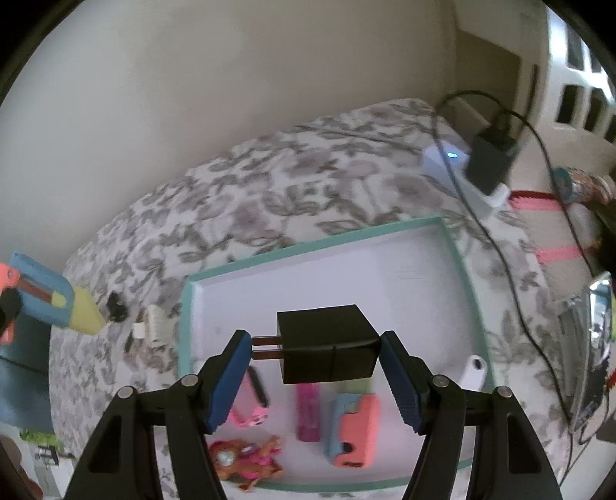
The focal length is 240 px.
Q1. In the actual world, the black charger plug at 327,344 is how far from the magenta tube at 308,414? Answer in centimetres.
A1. Roughly 11.9 centimetres.

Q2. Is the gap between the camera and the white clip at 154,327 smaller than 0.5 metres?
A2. Yes.

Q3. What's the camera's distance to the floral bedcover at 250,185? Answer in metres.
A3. Roughly 0.333 metres.

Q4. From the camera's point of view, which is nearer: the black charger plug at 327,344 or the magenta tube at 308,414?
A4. The black charger plug.

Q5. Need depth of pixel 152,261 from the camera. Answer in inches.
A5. Roughly 13.1 inches.

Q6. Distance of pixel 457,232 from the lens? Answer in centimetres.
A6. Roughly 22.2 centimetres.

